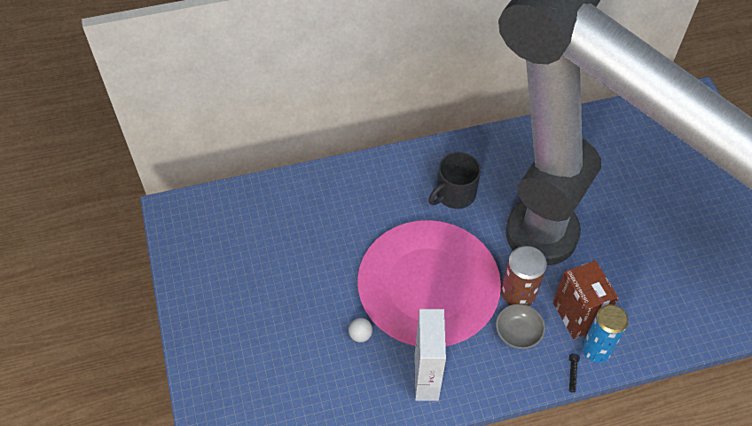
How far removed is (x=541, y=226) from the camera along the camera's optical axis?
166.7 centimetres

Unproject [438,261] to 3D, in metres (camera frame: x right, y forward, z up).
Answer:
(0.118, 1.726, -0.091)

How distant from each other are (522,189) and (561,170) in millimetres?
87

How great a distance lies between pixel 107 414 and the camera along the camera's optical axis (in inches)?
92.93

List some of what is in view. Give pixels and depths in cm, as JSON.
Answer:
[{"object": "bolt", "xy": [573, 372], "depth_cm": 159.8}, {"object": "box", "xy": [429, 354], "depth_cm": 142.9}]

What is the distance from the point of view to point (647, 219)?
1.782 m

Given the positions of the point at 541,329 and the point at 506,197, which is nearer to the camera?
the point at 541,329

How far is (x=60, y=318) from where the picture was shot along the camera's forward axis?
8.218 feet

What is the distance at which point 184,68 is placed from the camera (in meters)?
1.741

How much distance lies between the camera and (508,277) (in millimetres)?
1616

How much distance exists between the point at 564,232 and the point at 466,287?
0.211 meters

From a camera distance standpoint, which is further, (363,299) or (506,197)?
(506,197)

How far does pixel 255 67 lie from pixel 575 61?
28.11 inches

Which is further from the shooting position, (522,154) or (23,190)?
(23,190)

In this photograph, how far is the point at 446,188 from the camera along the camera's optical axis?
1748 mm

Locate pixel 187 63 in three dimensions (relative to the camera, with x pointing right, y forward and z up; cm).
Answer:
(-35.8, 173.1, 28.4)

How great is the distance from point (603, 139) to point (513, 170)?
8.22 inches

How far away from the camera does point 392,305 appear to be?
167.4cm
